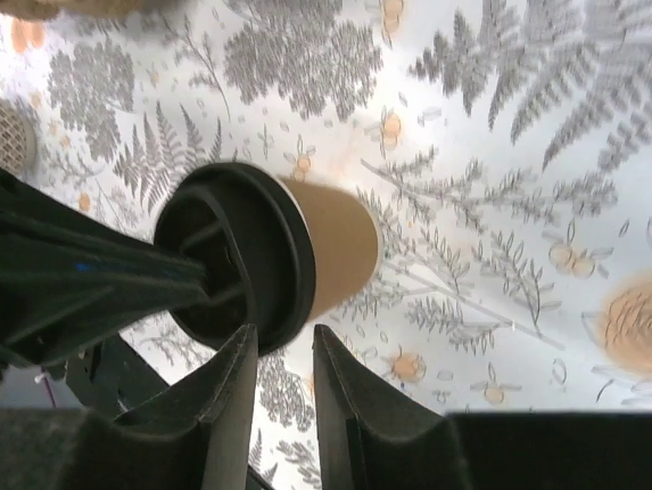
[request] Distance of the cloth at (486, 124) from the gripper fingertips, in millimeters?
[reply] 146 mm
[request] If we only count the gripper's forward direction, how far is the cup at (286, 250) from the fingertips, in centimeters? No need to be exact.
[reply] 4 cm
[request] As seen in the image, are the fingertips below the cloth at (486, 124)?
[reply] yes
